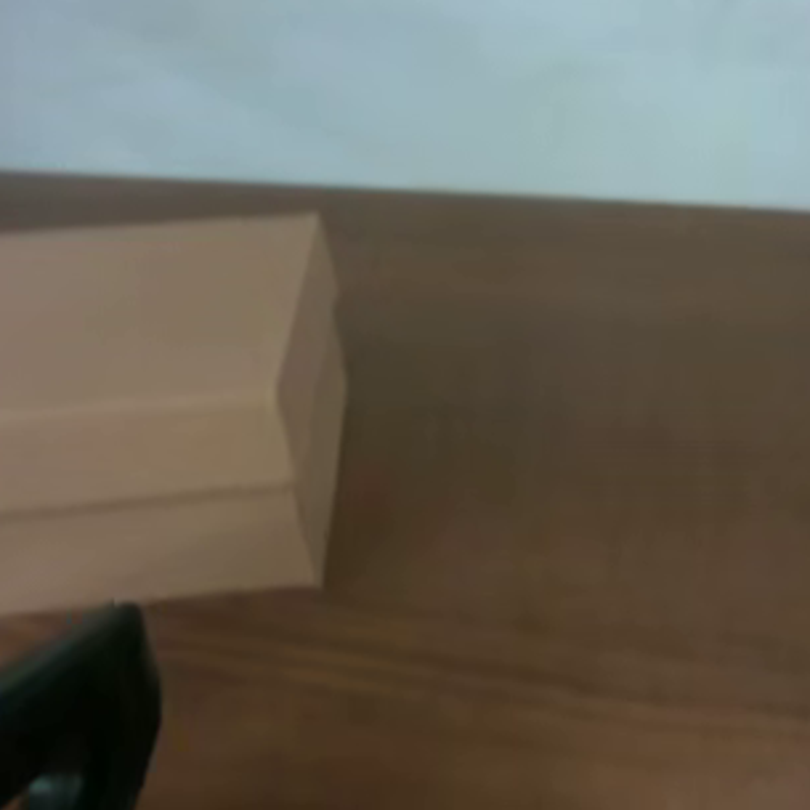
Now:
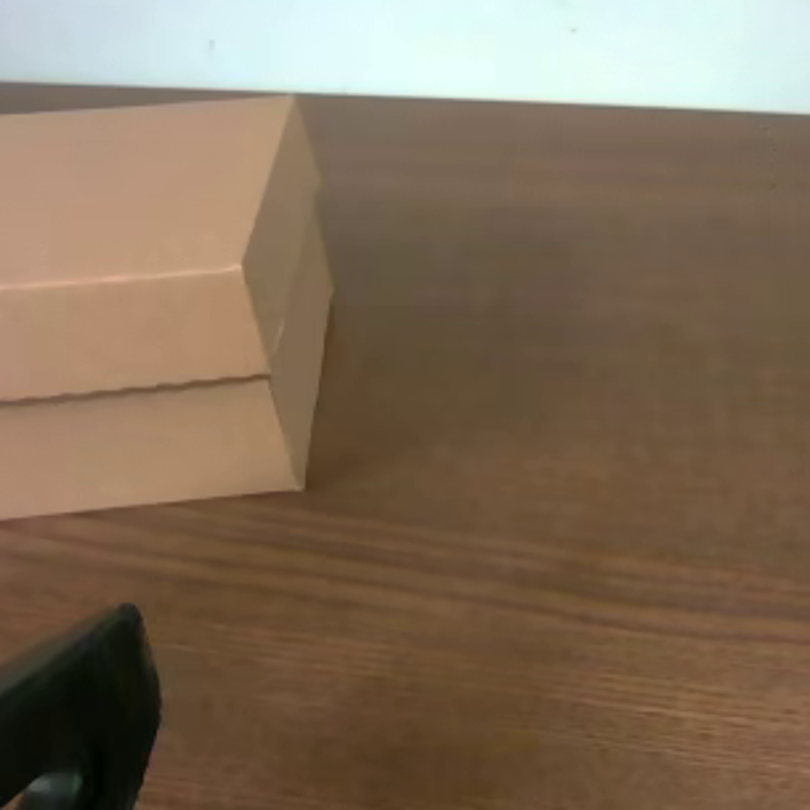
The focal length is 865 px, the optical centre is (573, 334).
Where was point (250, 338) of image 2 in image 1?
[280, 456]
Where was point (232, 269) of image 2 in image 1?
[265, 396]
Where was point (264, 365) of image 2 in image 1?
[291, 476]
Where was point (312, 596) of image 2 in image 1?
[327, 690]
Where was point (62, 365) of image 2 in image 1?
[106, 476]
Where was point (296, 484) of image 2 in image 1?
[315, 581]
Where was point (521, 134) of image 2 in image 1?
[525, 231]
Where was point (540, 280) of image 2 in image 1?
[541, 379]
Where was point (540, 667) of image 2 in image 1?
[537, 761]
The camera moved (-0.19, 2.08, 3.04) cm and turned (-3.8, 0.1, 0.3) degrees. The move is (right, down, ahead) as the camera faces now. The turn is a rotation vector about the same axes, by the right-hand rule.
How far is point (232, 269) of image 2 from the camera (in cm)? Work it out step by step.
In image 1: (265, 396)
Lens distortion: small
Corrected for the turn = (265, 396) rotated by (3.8, -0.1, -0.3) degrees = (264, 340)
Disparity in y = 340 - 269 = 71 px
Pixels from centre = 340 - 334 = 6 px
Depth = (focal length * move down - pixels from centre * move ahead) / disparity = (865 * 2.08 - 6 * 3.04) / 71 = (1799.2 - 18.24) / 71 = 1780.96 / 71 = 25.1 cm
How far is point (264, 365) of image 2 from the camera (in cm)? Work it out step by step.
In image 1: (291, 476)
Lens distortion: small
Corrected for the turn = (291, 476) rotated by (3.8, -0.1, -0.3) degrees = (292, 419)
Disparity in y = 419 - 365 = 54 px
Pixels from centre = 419 - 334 = 85 px
Depth = (focal length * move down - pixels from centre * move ahead) / disparity = (865 * 2.08 - 85 * 3.04) / 54 = (1799.2 - 258.4) / 54 = 1540.8 / 54 = 28.5 cm
